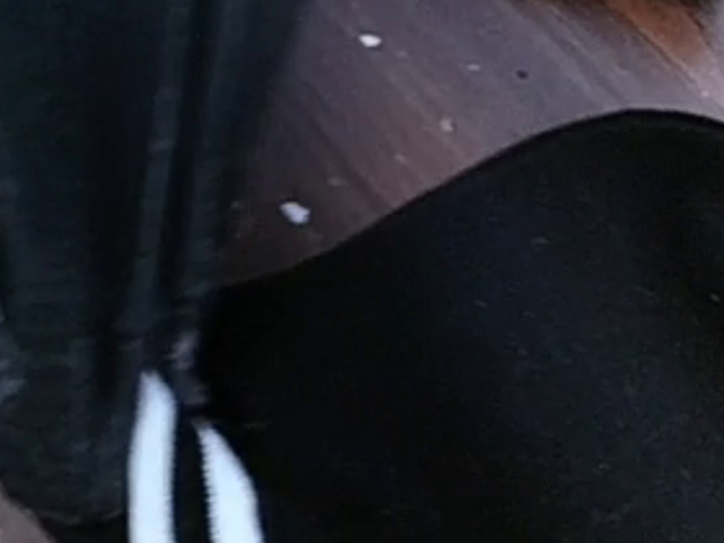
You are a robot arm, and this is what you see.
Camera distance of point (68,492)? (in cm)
Maybe 8.9 cm.
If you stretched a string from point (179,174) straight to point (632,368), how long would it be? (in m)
The distance is about 0.084 m.
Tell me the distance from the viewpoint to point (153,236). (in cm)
Somewhere near 8.0 cm.
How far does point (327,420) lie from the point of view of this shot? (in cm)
11.8 cm.
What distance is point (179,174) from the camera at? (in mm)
I'd say 82 mm.
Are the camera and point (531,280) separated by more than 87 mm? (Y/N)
Y
